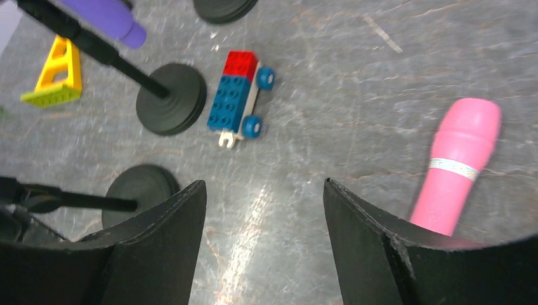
The remaining forward travel before the fingers are even with the short stand at [217, 16] is 32 cm.
Relative to the gripper, the short stand at [217, 16] is on the left.
I need to move sideways to line up with the pink microphone at [467, 133], and the move is 17 cm right.
Measured along the approach axis, the fingertips are short of the pink microphone at [467, 133] by 8 cm.
